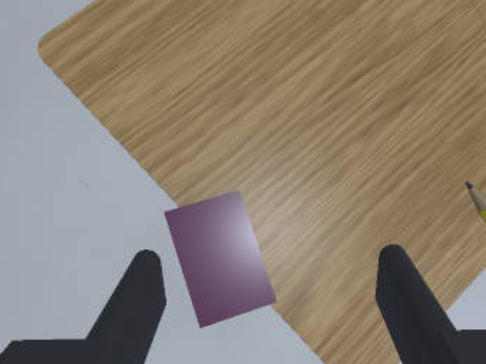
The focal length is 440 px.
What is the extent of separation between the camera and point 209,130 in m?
0.193

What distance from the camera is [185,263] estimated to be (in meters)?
0.156

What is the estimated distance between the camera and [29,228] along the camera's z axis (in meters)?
0.177

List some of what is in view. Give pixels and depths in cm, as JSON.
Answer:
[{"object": "block", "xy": [220, 259], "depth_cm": 15.8}]

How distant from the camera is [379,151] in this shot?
0.642 feet

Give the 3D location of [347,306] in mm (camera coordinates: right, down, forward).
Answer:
(43, 52, 175)

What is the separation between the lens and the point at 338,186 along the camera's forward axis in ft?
0.622

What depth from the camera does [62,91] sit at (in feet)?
0.637

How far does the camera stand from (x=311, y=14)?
0.212 metres

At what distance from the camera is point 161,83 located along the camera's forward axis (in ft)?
0.646
